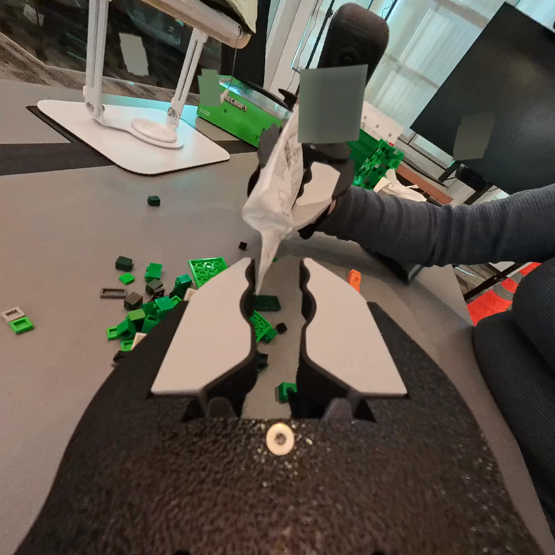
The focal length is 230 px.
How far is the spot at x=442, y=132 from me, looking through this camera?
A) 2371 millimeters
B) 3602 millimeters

A

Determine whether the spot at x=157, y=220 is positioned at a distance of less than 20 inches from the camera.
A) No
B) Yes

B

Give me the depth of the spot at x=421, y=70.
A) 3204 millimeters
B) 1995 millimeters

A

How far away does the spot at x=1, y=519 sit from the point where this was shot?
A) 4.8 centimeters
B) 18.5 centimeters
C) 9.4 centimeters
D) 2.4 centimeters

C

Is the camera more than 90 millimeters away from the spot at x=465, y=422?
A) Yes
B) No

B

